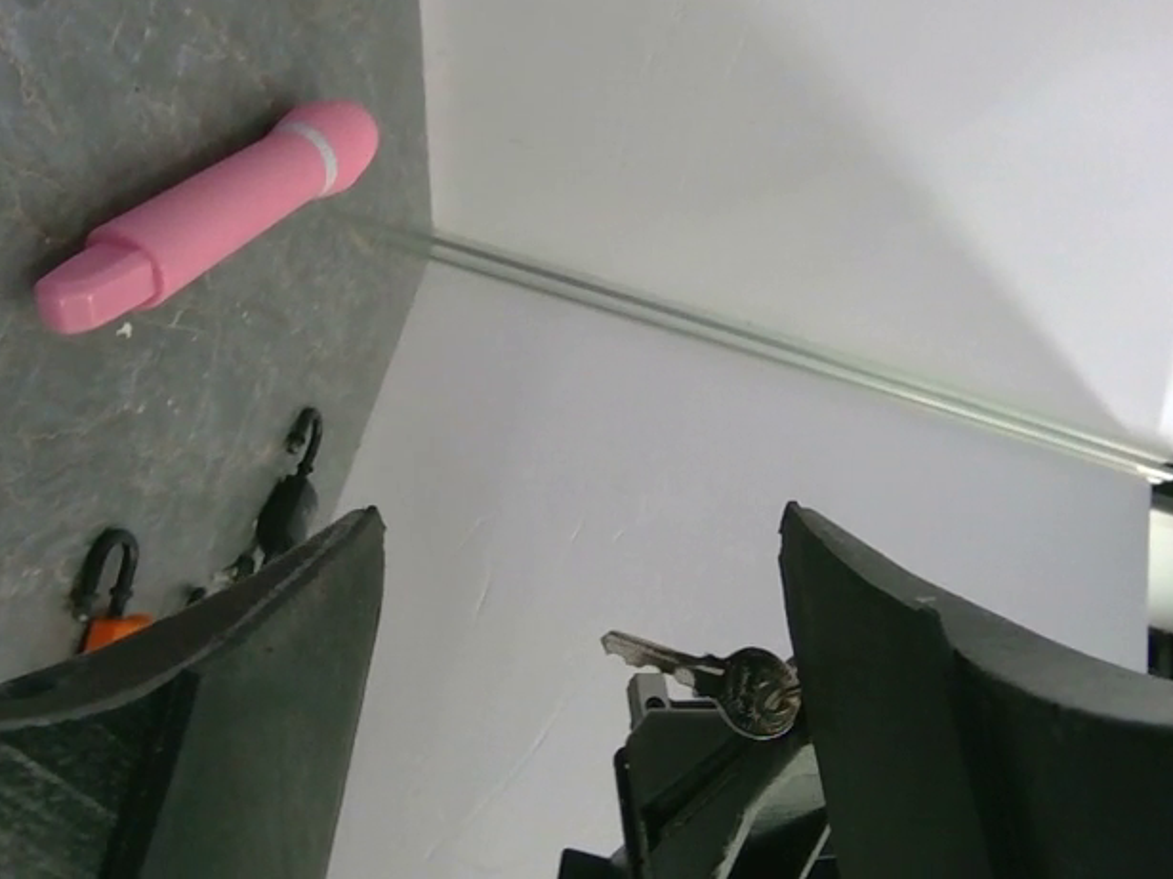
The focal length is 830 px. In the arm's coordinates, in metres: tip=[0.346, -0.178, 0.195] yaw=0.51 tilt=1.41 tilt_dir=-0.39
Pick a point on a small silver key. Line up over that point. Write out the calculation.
Small silver key: at (744, 679)
Going straight down, the gripper lands: left of the image
Offset right in the image ≈ -0.017 m (as if seen from straight overhead; perspective puts the point's pixel right of the landing spot)
Offset up in the image ≈ 0.010 m
Image right, in the arm's axes = (cos(yaw), sin(yaw)) = (cos(0.51), sin(0.51)) = (0.873, 0.488)
Image up, in the arm's axes = (-sin(yaw), cos(yaw)) = (-0.488, 0.873)
Move = offset right × image right + offset up × image up = -0.017 × (0.873, 0.488) + 0.010 × (-0.488, 0.873) = (-0.020, 0.000) m
New position = tip + move = (0.346, -0.178) + (-0.020, 0.000) = (0.326, -0.178) m
Length of the move = √((-0.020)² + 0.000²) = 0.02000 m
Lined up before the move (within 0.02 m)? 0.02000 ≥ 0.02, so no
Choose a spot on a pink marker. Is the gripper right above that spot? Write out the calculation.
Pink marker: at (161, 245)
Going straight down, the gripper lands: left of the image
Offset right in the image ≈ 0.013 m
Offset up in the image ≈ -0.154 m
Image right, in the arm's axes = (cos(yaw), sin(yaw)) = (cos(0.51), sin(0.51)) = (0.873, 0.488)
Image up, in the arm's axes = (-sin(yaw), cos(yaw)) = (-0.488, 0.873)
Move = offset right × image right + offset up × image up = 0.013 × (0.873, 0.488) + (-0.154) × (-0.488, 0.873) = (0.087, -0.128) m
New position = tip + move = (0.346, -0.178) + (0.087, -0.128) = (0.433, -0.306) m
Length of the move = √(0.087² + (-0.128)²) = 0.155 m
Lined up (within 0.02 m)? 0.155 ≥ 0.02, so no
